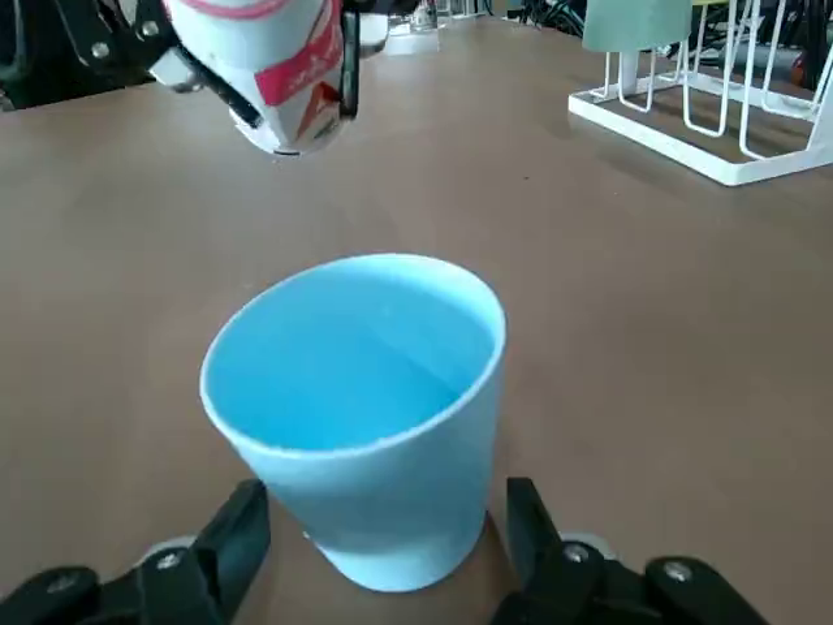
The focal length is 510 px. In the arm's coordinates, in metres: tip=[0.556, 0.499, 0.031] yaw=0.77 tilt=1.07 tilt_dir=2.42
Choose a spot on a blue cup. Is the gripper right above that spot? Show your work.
Blue cup: at (352, 383)
Spot straight below the gripper: (403, 536)
Error right in the picture: about -0.011 m
Error up in the picture: about 0.030 m
Picture right, in the arm's axes = (cos(yaw), sin(yaw)) = (cos(0.77), sin(0.77)) = (0.718, 0.696)
Picture up, in the arm's axes = (-sin(yaw), cos(yaw)) = (-0.696, 0.718)
Move = error right * picture right + error up * picture up = -0.011 * (0.718, 0.696) + 0.030 * (-0.696, 0.718) = (-0.029, 0.014) m
Target = tip + move = (0.556, 0.499) + (-0.029, 0.014) = (0.527, 0.513) m
Distance to move = sqrt((-0.029)^2 + 0.014^2) = 0.032 m
Lined up (within 0.02 m)? 0.032 >= 0.02, so no
